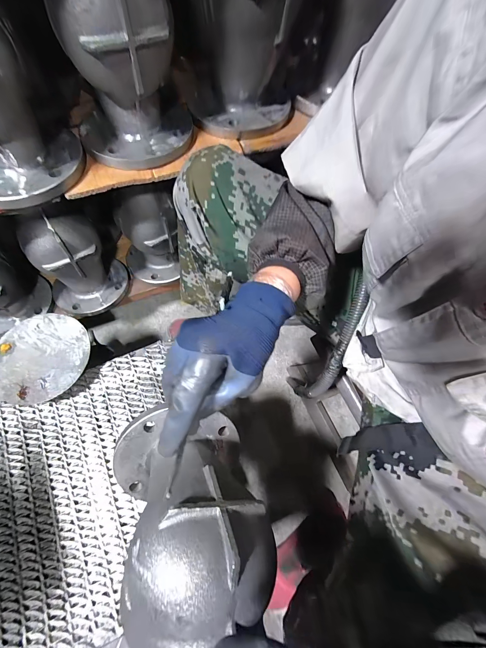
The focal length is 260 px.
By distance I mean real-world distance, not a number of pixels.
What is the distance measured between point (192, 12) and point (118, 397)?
24.26 inches

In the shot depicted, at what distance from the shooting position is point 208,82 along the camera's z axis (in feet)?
1.582

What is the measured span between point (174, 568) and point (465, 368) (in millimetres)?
276

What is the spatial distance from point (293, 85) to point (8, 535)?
858mm

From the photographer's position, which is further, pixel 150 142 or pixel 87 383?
pixel 87 383

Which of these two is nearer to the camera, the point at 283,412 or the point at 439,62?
the point at 439,62

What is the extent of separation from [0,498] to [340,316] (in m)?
0.600

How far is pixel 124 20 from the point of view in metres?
0.276

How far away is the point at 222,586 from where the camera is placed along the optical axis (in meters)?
0.177

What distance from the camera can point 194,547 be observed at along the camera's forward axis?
0.188 meters

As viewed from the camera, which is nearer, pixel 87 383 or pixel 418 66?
pixel 418 66

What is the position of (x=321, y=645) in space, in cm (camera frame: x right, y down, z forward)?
(9.2, 38.6, 29.6)

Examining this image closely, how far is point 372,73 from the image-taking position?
0.221 meters

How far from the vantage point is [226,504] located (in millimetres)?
221

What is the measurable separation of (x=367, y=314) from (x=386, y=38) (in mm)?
251

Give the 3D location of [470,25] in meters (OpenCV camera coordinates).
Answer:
(0.120, -0.158, 0.162)

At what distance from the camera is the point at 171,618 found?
16.7 cm

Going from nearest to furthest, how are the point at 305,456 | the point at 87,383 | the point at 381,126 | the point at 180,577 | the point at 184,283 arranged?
the point at 180,577
the point at 381,126
the point at 87,383
the point at 184,283
the point at 305,456

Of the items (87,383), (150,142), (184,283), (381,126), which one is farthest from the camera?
(184,283)

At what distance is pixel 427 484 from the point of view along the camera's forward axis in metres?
0.275

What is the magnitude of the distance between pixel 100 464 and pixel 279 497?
39.0cm

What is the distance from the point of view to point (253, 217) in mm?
358

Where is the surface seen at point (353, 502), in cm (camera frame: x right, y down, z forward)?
(14.2, 23.6, 34.1)
